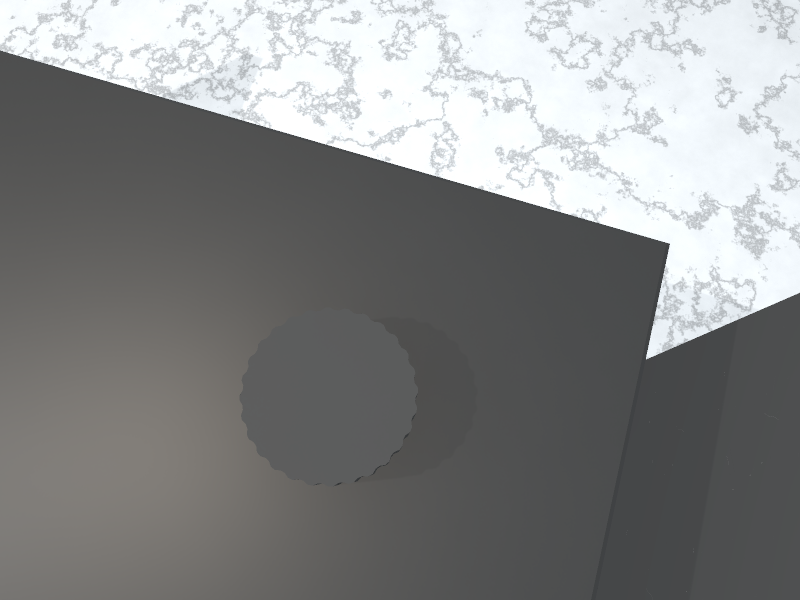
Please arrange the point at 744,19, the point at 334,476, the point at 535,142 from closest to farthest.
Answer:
the point at 334,476, the point at 535,142, the point at 744,19

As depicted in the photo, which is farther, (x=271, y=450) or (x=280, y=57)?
(x=280, y=57)

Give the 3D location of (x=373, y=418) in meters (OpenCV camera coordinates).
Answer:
(-0.008, 0.036, 0.193)

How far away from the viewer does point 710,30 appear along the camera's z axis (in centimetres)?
117.0

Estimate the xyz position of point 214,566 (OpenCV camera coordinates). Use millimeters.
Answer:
(-60, 86, 205)

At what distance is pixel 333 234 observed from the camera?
0.235m

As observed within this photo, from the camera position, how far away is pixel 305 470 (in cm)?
18.9

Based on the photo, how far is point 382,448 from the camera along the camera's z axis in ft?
0.627

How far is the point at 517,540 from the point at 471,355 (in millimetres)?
63

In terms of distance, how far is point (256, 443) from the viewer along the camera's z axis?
0.191 m

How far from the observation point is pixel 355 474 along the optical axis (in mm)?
189

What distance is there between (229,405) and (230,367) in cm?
1.3

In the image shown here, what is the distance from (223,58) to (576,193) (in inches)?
26.29

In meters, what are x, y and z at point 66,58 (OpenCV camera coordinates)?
(-0.595, -0.431, 1.135)

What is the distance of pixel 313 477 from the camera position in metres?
0.189

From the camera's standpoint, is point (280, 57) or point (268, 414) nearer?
point (268, 414)

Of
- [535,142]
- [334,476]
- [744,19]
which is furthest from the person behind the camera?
[744,19]

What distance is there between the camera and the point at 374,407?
194 millimetres

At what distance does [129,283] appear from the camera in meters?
0.229

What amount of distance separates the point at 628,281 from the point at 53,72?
235mm

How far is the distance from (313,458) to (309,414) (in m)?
0.013
